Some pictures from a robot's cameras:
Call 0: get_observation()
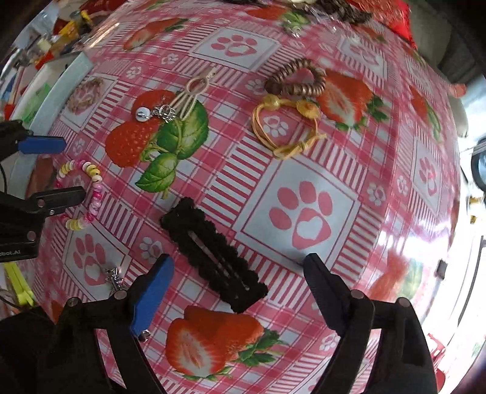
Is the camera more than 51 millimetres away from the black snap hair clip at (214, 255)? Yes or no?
yes
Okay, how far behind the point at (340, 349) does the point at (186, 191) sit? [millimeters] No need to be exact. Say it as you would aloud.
eighty-one millimetres
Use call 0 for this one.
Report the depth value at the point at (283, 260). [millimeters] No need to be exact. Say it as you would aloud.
one hundred seventeen millimetres
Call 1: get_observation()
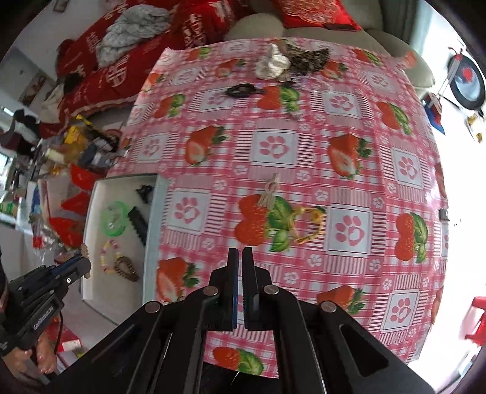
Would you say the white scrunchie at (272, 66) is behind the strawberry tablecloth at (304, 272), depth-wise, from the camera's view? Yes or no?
yes
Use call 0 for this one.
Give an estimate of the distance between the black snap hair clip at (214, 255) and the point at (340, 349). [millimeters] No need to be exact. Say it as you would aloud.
eighty-nine millimetres
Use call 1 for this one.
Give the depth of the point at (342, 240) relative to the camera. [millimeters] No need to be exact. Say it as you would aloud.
two hundred thirty-one millimetres
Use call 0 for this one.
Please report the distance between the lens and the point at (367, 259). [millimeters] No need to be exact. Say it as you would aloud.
one hundred sixteen millimetres
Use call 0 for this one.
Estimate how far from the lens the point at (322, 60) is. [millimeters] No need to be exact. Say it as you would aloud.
one hundred thirty-six millimetres
